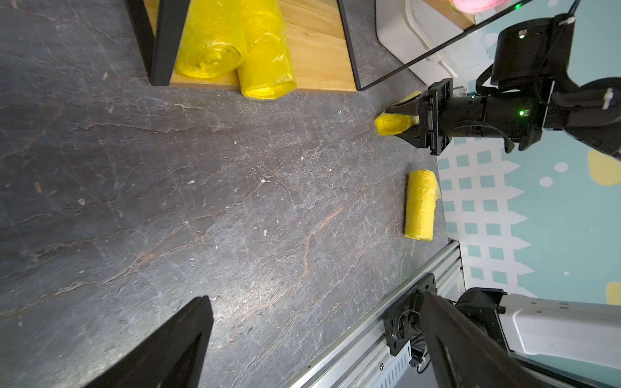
Which direction, up or down in its own view, must the hand go to point right at the stray yellow roll near (212,45)?
Answer: Up.
Which direction and how far sideways to align the fingertips with the stray yellow roll near (212,45)?
Answer: Left 0.076 m.
Would the hand remain short of the stray yellow roll near (212,45) following a 0.06 m forward move along its axis?
Answer: Yes.
